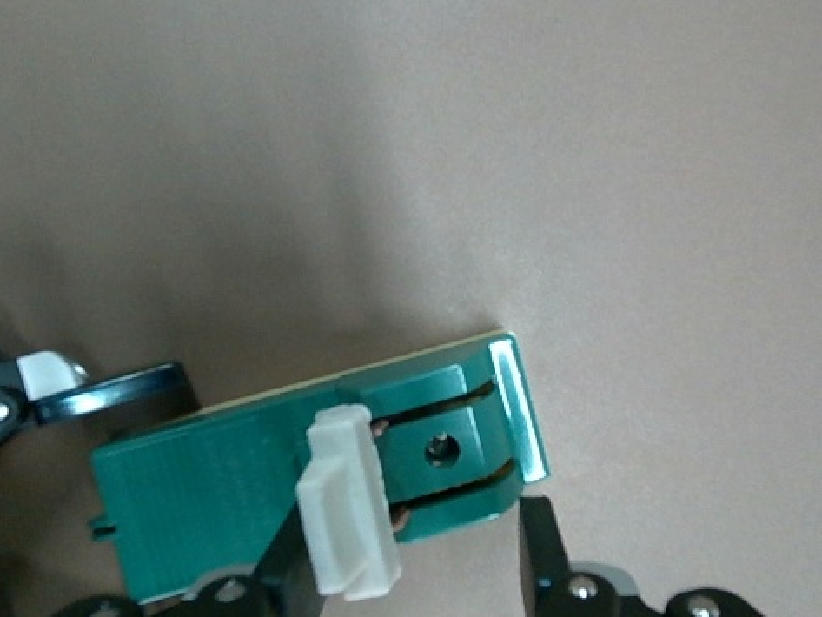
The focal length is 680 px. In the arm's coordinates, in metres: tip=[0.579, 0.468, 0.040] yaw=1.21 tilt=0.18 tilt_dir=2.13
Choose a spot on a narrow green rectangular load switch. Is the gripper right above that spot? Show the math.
Narrow green rectangular load switch: at (195, 489)
Going straight down, the gripper lands at: (419, 539)
Error right in the picture ≈ -0.059 m
Error up in the picture ≈ 0.011 m
Picture right, in the arm's axes = (cos(yaw), sin(yaw)) = (cos(1.21), sin(1.21)) = (0.353, 0.936)
Picture up, in the arm's axes = (-sin(yaw), cos(yaw)) = (-0.936, 0.353)
Move = error right · picture right + error up · picture up = -0.059 · (0.353, 0.936) + 0.011 · (-0.936, 0.353) = (-0.031, -0.051) m
Target = tip + move = (0.579, 0.468) + (-0.031, -0.051) = (0.548, 0.417) m
Distance to move = √((-0.031)² + (-0.051)²) = 0.060 m
Lined up (within 0.02 m)? 0.060 ≥ 0.02, so no
